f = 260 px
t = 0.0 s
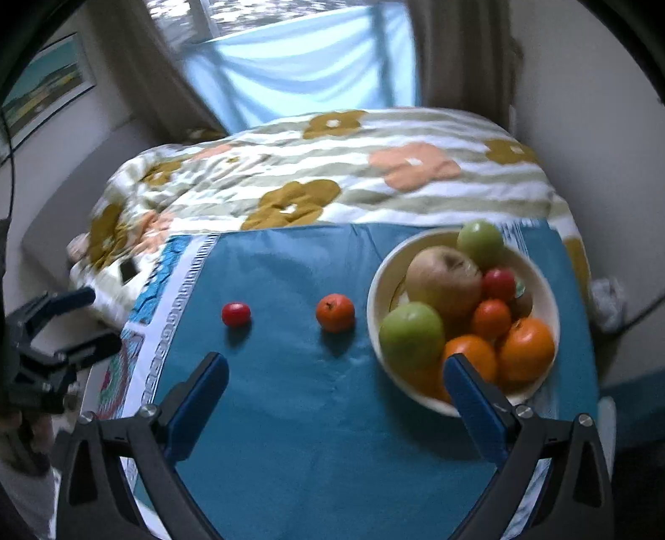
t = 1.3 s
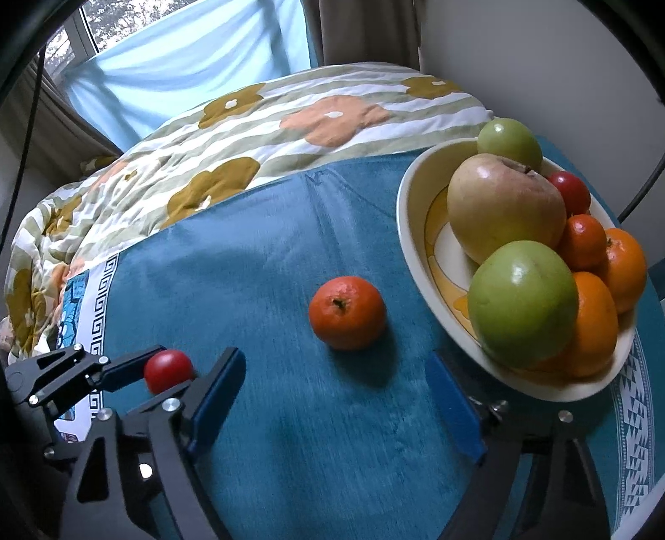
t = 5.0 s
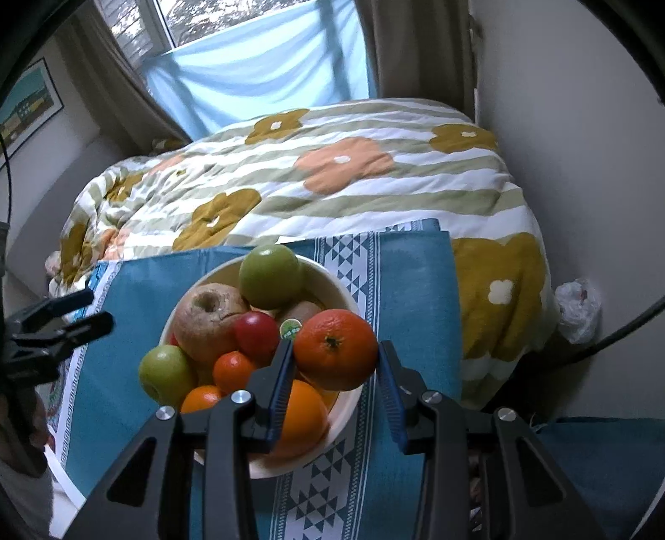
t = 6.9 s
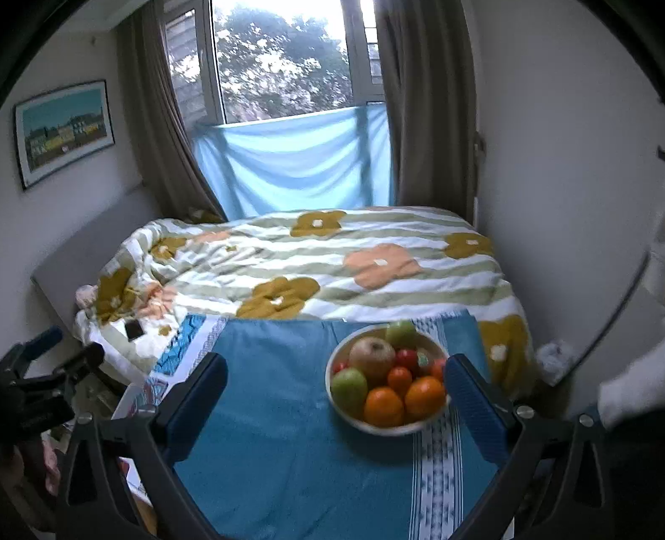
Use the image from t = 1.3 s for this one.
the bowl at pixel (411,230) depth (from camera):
13.1 centimeters
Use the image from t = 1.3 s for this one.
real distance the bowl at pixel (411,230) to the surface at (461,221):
2.7 centimeters
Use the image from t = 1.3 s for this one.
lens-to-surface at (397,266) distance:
15.8 centimeters
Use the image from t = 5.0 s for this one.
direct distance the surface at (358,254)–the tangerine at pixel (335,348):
16.7 centimeters
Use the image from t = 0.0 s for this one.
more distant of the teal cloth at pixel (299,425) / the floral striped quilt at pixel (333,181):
the floral striped quilt
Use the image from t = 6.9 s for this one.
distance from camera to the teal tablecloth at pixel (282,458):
29.0 centimeters
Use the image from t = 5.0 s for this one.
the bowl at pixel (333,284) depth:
21.1 centimeters
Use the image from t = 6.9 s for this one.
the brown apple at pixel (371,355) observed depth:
35.6 centimeters
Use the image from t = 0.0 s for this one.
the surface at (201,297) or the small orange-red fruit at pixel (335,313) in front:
the small orange-red fruit at pixel (335,313)
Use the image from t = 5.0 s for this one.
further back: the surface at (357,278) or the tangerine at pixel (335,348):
the surface at (357,278)
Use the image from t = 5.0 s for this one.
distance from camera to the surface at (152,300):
29.5 centimeters
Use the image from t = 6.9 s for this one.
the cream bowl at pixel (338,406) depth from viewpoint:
32.5 centimeters
